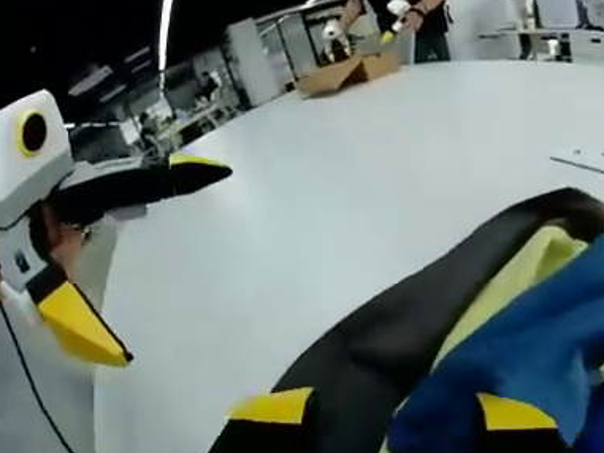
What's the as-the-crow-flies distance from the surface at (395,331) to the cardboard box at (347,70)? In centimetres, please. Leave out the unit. 102
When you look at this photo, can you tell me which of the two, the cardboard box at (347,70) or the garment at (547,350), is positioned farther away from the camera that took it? cardboard box
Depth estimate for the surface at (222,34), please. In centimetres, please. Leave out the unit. 502
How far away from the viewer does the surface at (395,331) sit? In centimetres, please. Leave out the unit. 20
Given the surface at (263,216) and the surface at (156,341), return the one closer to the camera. surface at (156,341)
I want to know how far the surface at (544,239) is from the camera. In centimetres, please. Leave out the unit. 18
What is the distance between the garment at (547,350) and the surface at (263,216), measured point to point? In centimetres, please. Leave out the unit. 39
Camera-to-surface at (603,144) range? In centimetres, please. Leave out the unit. 28
